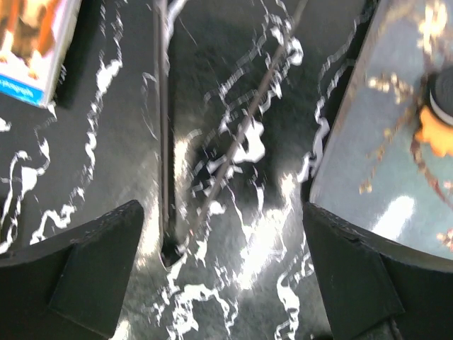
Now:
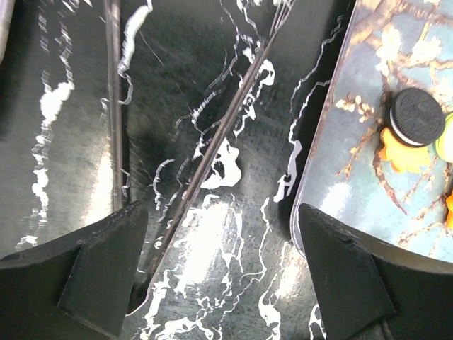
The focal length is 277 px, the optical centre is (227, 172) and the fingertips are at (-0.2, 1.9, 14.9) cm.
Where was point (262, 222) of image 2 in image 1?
[284, 200]
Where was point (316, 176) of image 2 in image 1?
[344, 157]
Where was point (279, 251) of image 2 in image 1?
[301, 233]
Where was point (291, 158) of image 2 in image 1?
[318, 138]
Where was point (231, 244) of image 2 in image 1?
[252, 219]
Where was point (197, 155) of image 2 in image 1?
[224, 130]
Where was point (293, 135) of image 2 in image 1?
[320, 115]
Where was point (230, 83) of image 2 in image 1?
[258, 62]
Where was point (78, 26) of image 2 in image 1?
[129, 13]
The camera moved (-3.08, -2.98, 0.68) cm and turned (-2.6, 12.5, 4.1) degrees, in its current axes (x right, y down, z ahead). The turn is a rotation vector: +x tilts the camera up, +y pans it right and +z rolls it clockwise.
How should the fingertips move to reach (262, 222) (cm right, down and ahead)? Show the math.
In image 1: (284, 200)
Lens distortion: small
Corrected for the turn = (284, 200) rotated by (2.6, -12.5, -4.1) degrees = (224, 185)
Parallax in x = 224 - 262 = -38 px
Pixels from centre = 224 - 227 = -3 px
Depth = (focal length * move right - pixels from centre * move ahead) / parallax = (277 * (-3.08) - (-3) * 0.68) / (-38) = (-853.16 - (-2.04)) / (-38) = -851.12 / (-38) = 22.4 cm
Right of the camera = (x - centre x) * depth / focal length = (262 - 227) * 22.4 / 277 = 2.8 cm
Down from the camera = (y - centre y) * depth / focal length = (222 - 172) * 22.4 / 277 = 4.0 cm
Offset = (right, down, depth) - fingertips = (2.8, 4.0, 22.4) - (-0.2, 1.9, 14.9) = (3.0, 2.1, 7.5) cm
Would the fingertips close on that exact spot? no
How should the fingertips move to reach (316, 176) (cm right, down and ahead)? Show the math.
In image 1: (344, 157)
Lens distortion: small
Corrected for the turn = (344, 157) rotated by (2.6, -12.5, -4.1) degrees = (276, 140)
Parallax in x = 276 - 316 = -40 px
Pixels from centre = 276 - 227 = 49 px
Depth = (focal length * move right - pixels from centre * move ahead) / parallax = (277 * (-3.08) - 49 * 0.68) / (-40) = (-853.16 - 33.32) / (-40) = -886.48 / (-40) = 22.2 cm
Right of the camera = (x - centre x) * depth / focal length = (316 - 227) * 22.2 / 277 = 7.1 cm
Down from the camera = (y - centre y) * depth / focal length = (176 - 172) * 22.2 / 277 = 0.3 cm
Offset = (right, down, depth) - fingertips = (7.1, 0.3, 22.2) - (-0.2, 1.9, 14.9) = (7.3, -1.6, 7.3) cm
Would the fingertips close on that exact spot? no
